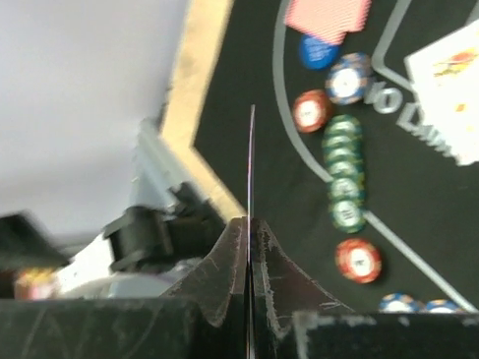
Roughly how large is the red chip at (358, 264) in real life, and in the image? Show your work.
Actual size ≈ 4.3 cm
Edges: (358, 238), (358, 282)
Size in pixels = 282 - 238 = 44 px
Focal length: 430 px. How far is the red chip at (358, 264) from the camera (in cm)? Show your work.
Distance = focal length * actual size / size in pixels = 430 * 4.3 / 44 = 42.0 cm
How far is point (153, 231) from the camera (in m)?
0.562
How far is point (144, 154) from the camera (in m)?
0.827
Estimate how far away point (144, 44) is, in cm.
73.1
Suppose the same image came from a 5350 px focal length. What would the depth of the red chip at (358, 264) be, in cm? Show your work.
Distance = focal length * actual size / size in pixels = 5350 * 4.3 / 44 = 522.8 cm
